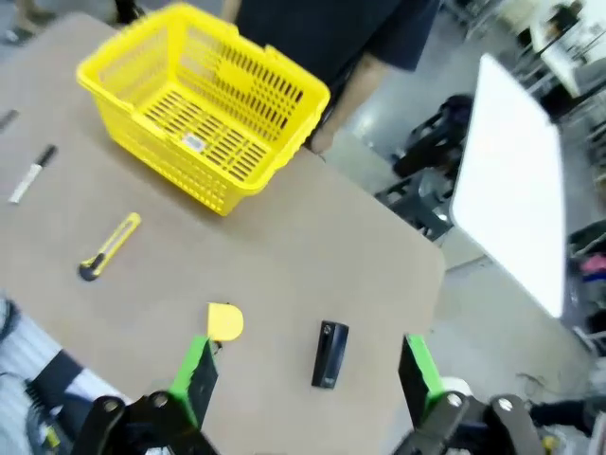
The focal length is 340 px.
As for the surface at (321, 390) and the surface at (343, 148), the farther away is the surface at (343, 148).
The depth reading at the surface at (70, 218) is 50.0 cm.
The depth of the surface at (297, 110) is 58.4 cm.
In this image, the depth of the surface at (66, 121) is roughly 54.5 cm.
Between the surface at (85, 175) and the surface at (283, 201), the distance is 38.4 cm.
